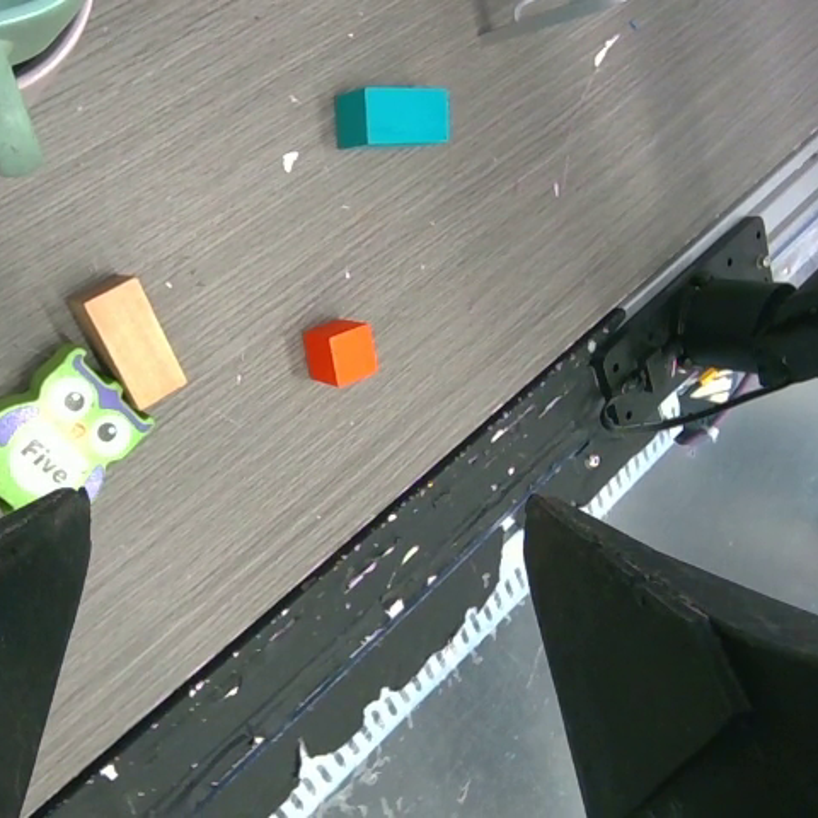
Operator: Cutting the photo along a vertical line between the brown block near <128, 338> and the red block near <339, 351>, which half, left or right, would the red block near <339, 351> end up in?
Robot: Right
Operator: Which side of the brown block near <128, 338> needs a block so the teal block near <391, 116> can't slide sideways into it, left or right, from the camera's view?
Robot: Right
